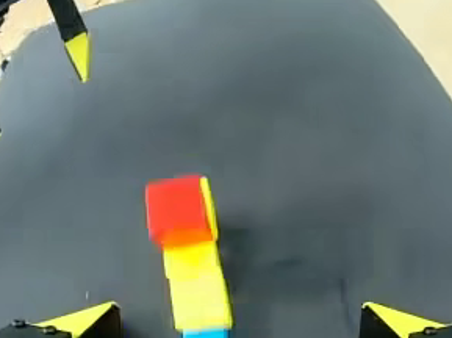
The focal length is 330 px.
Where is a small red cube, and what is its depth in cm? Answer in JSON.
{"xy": [177, 222], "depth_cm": 16.5}
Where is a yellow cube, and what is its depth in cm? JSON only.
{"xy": [202, 309], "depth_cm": 16.9}
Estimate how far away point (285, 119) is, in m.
0.35
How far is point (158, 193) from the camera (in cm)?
17.4
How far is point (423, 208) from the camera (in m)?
0.29
